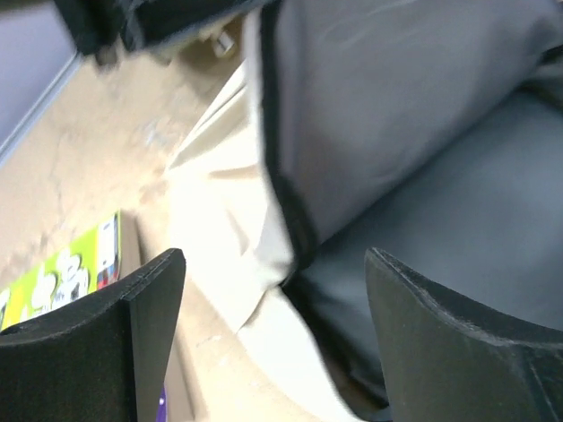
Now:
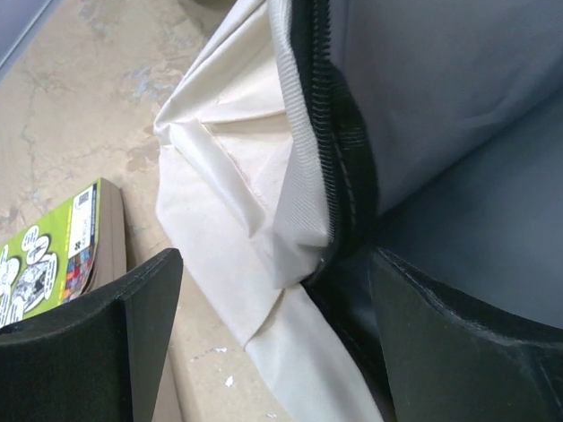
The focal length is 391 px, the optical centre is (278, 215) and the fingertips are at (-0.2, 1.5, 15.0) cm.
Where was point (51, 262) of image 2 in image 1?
[83, 275]
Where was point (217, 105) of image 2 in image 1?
[213, 157]
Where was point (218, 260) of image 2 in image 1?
[217, 270]
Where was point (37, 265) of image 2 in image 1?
[71, 279]
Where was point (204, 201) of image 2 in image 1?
[206, 226]
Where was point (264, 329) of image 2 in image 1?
[250, 320]
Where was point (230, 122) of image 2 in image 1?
[223, 171]
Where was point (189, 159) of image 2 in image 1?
[193, 196]
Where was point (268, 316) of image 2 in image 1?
[254, 311]
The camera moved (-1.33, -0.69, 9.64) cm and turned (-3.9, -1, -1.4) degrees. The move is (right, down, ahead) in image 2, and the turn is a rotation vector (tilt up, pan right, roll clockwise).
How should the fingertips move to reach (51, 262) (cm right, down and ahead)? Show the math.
Match in image 1: (83, 275)
Lens distortion: small
Corrected for the turn = (83, 275) rotated by (3.9, 1, 1.4) degrees = (92, 243)
Shift in x = 92 - 51 = 41 px
Pixels from centre = 92 - 278 = -186 px
Depth = (focal length * move right - pixels from centre * move ahead) / shift = (391 * (-1.33) - (-186) * 9.64) / 41 = (-520.03 - (-1793.04)) / 41 = 1273.01 / 41 = 31.0 cm
Right of the camera: about -18.2 cm
Down from the camera: about 3.7 cm
Offset = (right, down, depth) - fingertips = (-18.2, 3.7, 31.0) - (-0.2, 1.5, 15.0) = (-18.0, 2.2, 16.0) cm
Would the fingertips close on that exact spot? no
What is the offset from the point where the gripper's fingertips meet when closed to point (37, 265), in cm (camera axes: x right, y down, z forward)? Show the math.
Match in image 1: (71, 279)
Lens distortion: small
Corrected for the turn = (71, 279) rotated by (3.9, 1, 1.4) degrees = (80, 247)
Shift in x = 80 - 37 = 43 px
Pixels from centre = 80 - 278 = -198 px
Depth = (focal length * move right - pixels from centre * move ahead) / shift = (391 * (-1.33) - (-198) * 9.64) / 43 = (-520.03 - (-1908.72)) / 43 = 1388.69 / 43 = 32.3 cm
Right of the camera: about -20.2 cm
Down from the camera: about 4.2 cm
Offset = (right, down, depth) - fingertips = (-20.2, 4.2, 32.3) - (-0.2, 1.5, 15.0) = (-20.0, 2.7, 17.3) cm
Would the fingertips close on that exact spot? no
